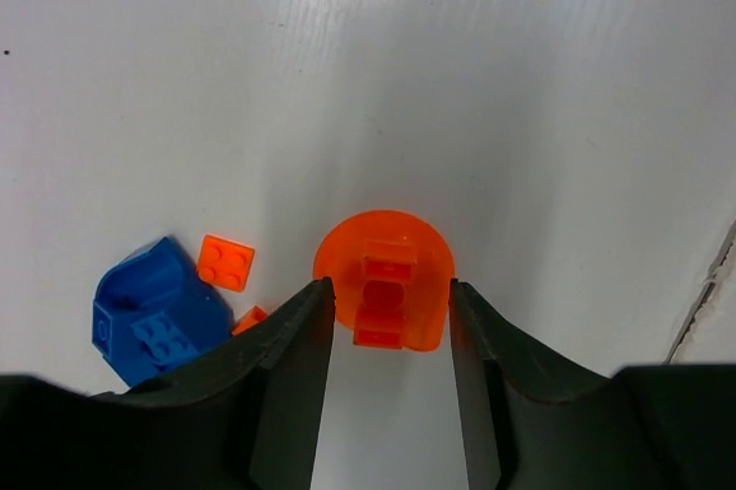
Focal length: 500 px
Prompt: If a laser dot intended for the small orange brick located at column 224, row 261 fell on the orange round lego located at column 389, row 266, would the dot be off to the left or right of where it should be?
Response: Right.

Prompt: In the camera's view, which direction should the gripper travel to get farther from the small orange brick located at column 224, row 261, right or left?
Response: Right.

